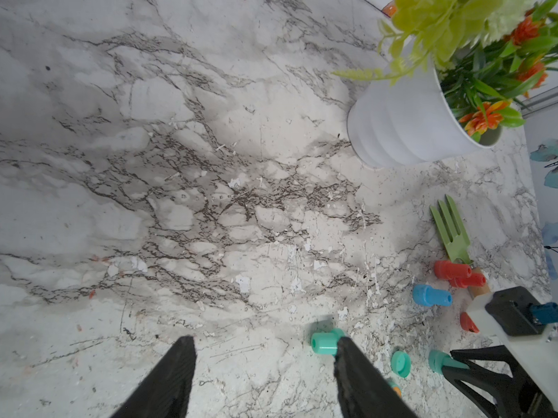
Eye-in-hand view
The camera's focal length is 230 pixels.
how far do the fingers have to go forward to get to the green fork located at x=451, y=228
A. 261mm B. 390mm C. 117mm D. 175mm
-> A
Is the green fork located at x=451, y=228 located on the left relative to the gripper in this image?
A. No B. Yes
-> A
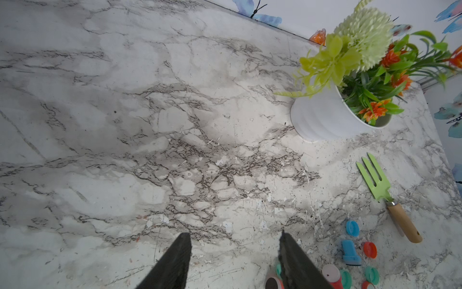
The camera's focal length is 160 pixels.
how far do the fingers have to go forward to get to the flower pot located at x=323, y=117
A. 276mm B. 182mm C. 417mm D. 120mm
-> B
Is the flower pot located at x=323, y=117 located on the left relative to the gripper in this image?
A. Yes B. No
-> B
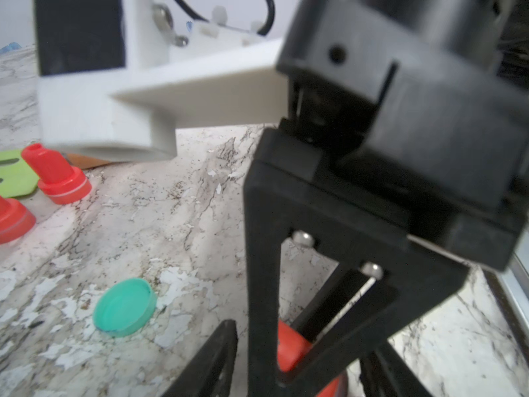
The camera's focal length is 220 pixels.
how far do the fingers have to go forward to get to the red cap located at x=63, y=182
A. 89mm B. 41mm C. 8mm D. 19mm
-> A
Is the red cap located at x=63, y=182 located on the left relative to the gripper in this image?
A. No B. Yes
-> B
